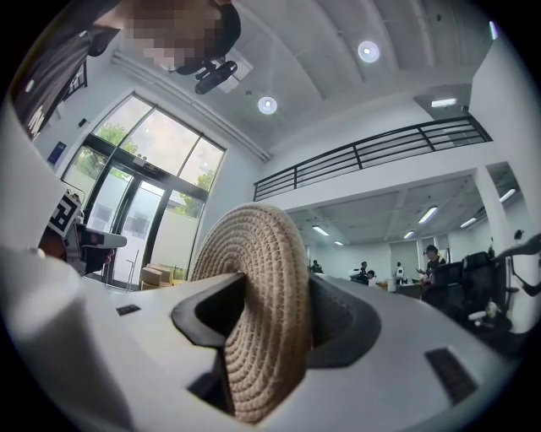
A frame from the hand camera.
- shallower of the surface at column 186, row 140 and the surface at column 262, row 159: surface at column 186, row 140
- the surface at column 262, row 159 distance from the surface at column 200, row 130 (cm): 236
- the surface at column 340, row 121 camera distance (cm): 280
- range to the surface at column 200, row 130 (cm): 322
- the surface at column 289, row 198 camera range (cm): 289
